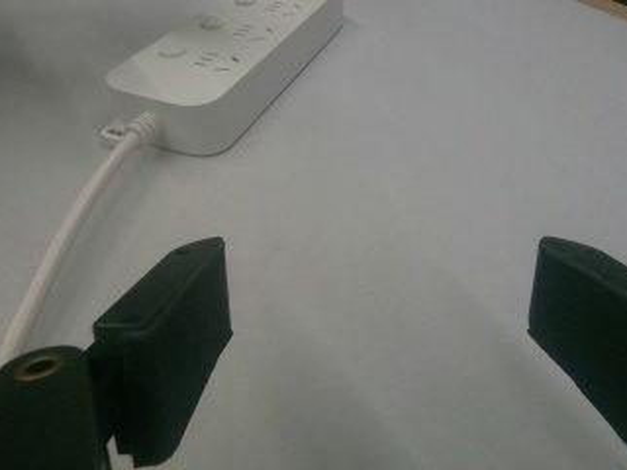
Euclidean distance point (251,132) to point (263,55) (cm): 4.4
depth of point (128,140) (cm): 20.9
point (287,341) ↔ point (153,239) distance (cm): 7.9
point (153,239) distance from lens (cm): 19.2
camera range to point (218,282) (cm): 9.3
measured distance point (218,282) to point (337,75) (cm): 23.5
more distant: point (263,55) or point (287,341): point (263,55)
